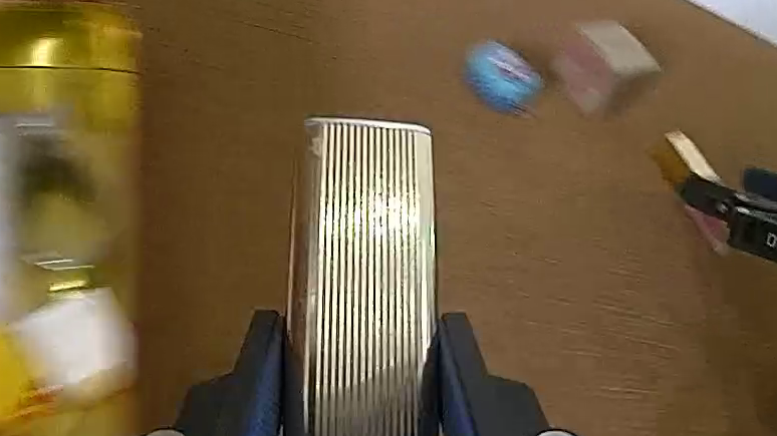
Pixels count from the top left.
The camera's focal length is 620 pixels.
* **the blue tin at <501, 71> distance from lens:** 35.3cm
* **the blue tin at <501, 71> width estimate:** 4.9cm
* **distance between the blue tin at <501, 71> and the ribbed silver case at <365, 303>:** 26.8cm
